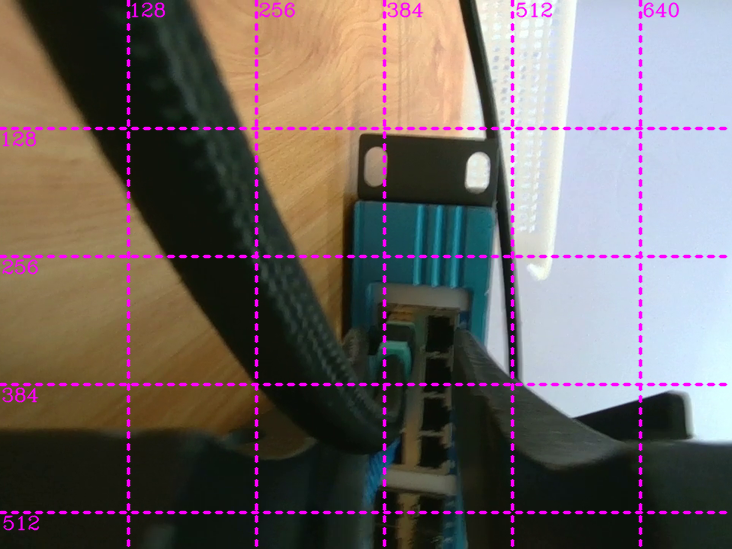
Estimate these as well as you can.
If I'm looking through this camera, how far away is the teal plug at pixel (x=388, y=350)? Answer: Looks like 12.7cm.
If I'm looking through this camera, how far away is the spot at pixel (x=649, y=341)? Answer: Looks like 71.7cm.
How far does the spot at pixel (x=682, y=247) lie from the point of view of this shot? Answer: It's roughly 68.1cm from the lens.
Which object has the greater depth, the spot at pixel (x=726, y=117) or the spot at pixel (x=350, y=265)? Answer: The spot at pixel (x=726, y=117), I'd say.
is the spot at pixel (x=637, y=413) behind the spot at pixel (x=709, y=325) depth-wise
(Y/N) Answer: N
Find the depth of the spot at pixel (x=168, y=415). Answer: Close to 7.5cm.
